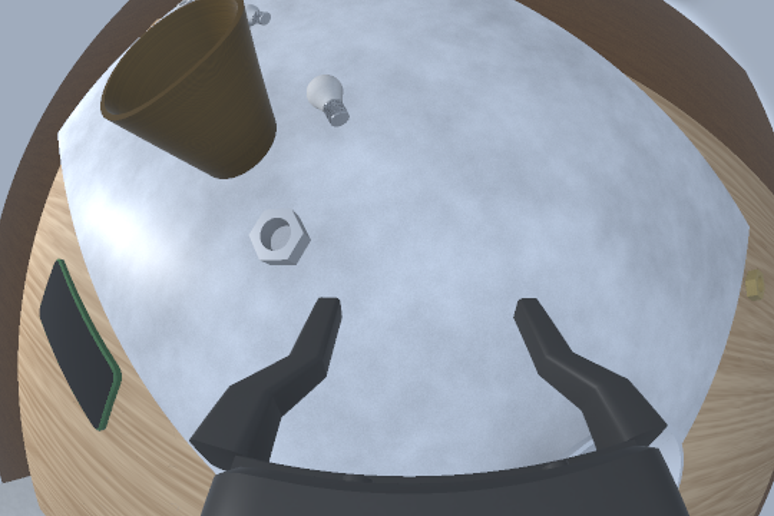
Does the direction the gripper faces take it within 4.3 centimeters of the bulb at (328, 98)?
Answer:
No
What's the left-right and up-down distance between where the gripper is pointing and the bulb at (257, 16)?
Answer:
Left 13.1 centimeters, up 16.4 centimeters
How does the arm need to move the fingertips, in the gripper frame, to reach the phone?
Answer:
Left 24.2 centimeters, down 4.6 centimeters, back 0.7 centimeters
To center the gripper's aim on the nut at (267, 232), which vertical direction in the camera picture?
Answer:
Up
Describe the move, relative to the hand, that would put the fingertips at the cup.
Answer:
Left 8.9 centimeters, up 8.1 centimeters, forward 2.1 centimeters
distance from fingertips to the spot at (343, 237)?
Answer:
Approximately 6.6 centimeters
